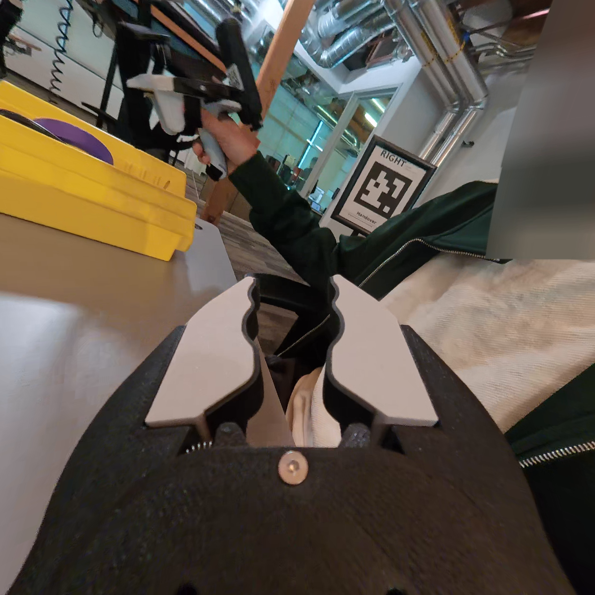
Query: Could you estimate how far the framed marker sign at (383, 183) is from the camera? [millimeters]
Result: about 900 millimeters
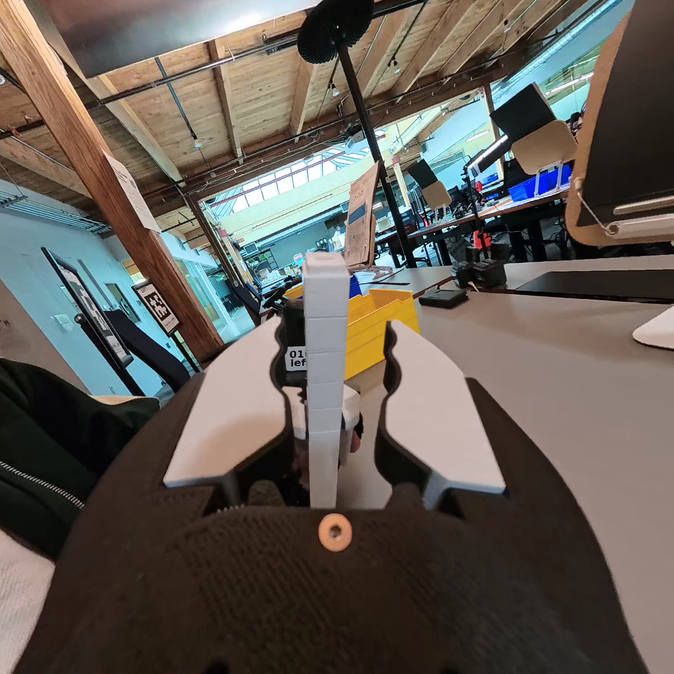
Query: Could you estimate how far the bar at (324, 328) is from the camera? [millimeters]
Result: about 130 millimeters
